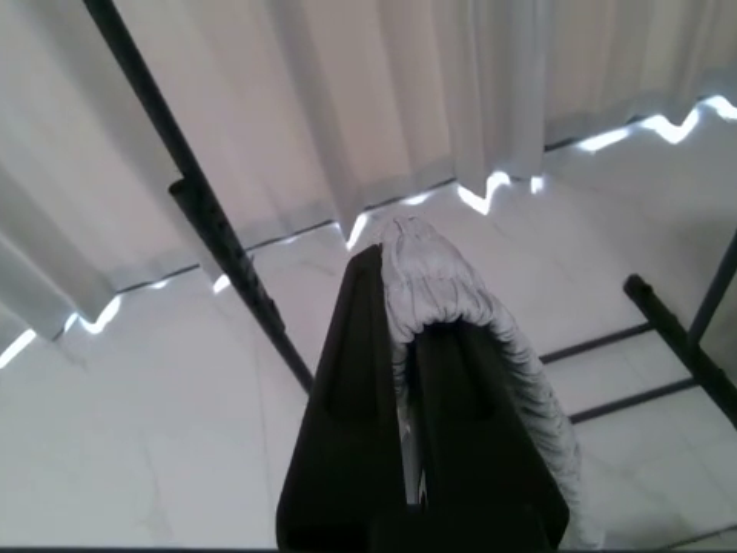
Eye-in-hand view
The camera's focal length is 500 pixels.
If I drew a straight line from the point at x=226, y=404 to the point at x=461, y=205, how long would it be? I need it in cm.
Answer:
around 87 centimeters
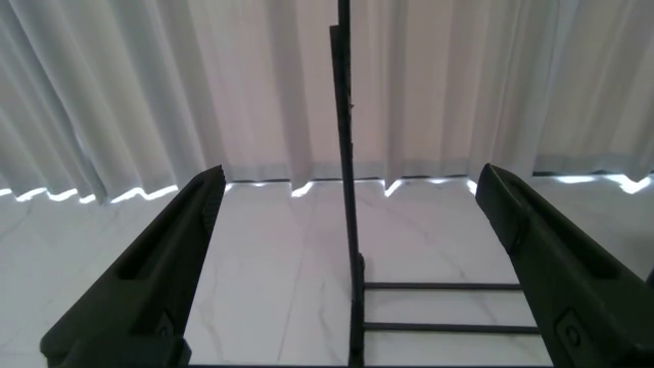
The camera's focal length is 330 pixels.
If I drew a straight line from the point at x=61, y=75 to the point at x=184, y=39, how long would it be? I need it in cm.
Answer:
around 53 centimeters
